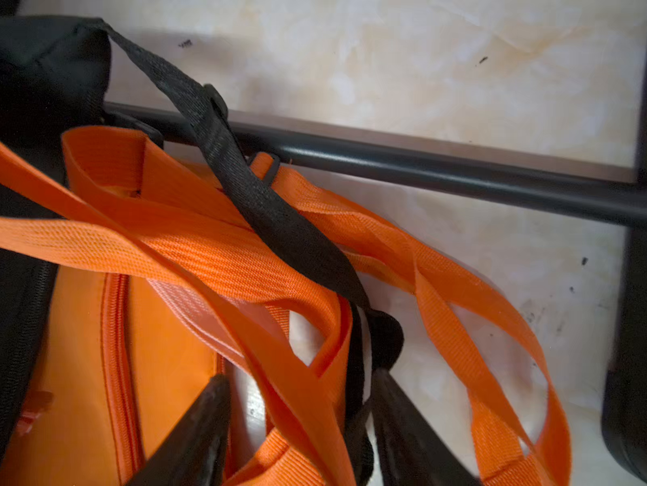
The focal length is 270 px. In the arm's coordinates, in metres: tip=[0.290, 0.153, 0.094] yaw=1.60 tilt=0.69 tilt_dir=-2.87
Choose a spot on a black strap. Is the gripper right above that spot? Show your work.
Black strap: pixel (295, 240)
Going straight down, the gripper lands at: (333, 347)
Gap right in the image ≈ -0.014 m
Gap up in the image ≈ 0.056 m
Image right, in the arm's axes = (cos(yaw), sin(yaw)) = (cos(1.60), sin(1.60)) = (-0.029, 1.000)
Image up, in the arm's axes = (-sin(yaw), cos(yaw)) = (-1.000, -0.029)
Move = gap right * image right + gap up * image up = -0.014 * (-0.029, 1.000) + 0.056 * (-1.000, -0.029) = (-0.056, -0.016) m
Goal = tip + move = (0.290, 0.153) + (-0.056, -0.016) = (0.234, 0.137) m
Length of the move = sqrt((-0.056)^2 + (-0.016)^2) = 0.058 m
Lined up (within 0.02 m)? 0.058 >= 0.02, so no
